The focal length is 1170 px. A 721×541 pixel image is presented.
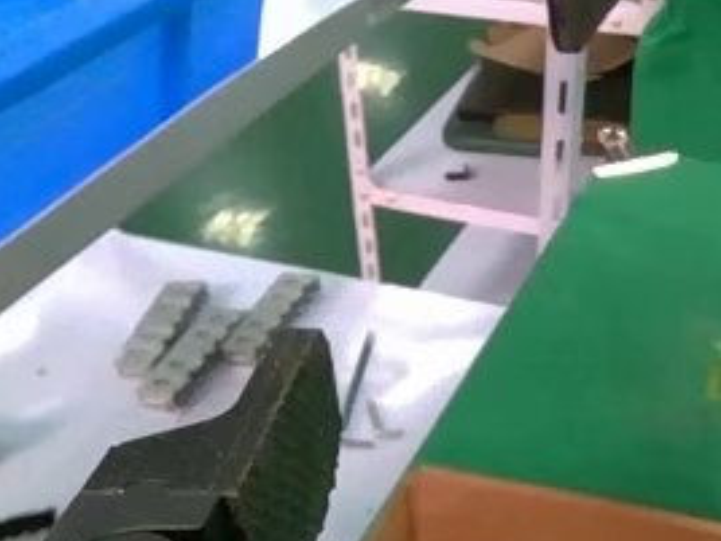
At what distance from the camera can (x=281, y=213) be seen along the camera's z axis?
7.413 feet

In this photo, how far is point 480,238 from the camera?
2.119 meters

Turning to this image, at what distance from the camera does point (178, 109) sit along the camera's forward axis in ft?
1.423

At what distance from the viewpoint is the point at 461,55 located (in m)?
2.654

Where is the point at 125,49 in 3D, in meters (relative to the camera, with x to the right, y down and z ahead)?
(-0.071, -0.069, 0.394)

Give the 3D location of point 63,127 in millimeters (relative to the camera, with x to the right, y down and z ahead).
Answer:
(-86, -43, 381)

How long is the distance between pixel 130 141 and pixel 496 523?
0.282m

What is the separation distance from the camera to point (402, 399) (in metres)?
0.879

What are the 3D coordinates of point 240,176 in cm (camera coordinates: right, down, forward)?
(-21.8, -18.2, 238.6)

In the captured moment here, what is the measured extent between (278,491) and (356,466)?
0.697 meters

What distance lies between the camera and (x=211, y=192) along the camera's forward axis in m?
2.339

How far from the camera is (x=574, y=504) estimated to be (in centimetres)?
56.8

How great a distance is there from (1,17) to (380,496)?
0.410m

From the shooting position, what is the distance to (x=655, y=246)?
0.847 meters

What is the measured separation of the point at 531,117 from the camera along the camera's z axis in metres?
2.029

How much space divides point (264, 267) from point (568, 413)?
0.417 m
